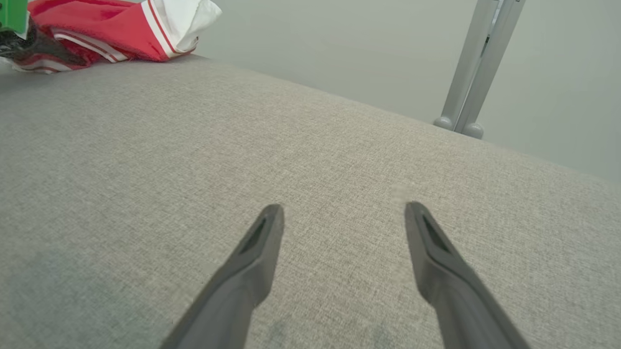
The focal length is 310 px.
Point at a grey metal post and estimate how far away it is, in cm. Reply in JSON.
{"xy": [481, 46], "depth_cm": 48.7}
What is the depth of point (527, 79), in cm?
49.1
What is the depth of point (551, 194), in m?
0.23
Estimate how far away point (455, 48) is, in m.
0.51
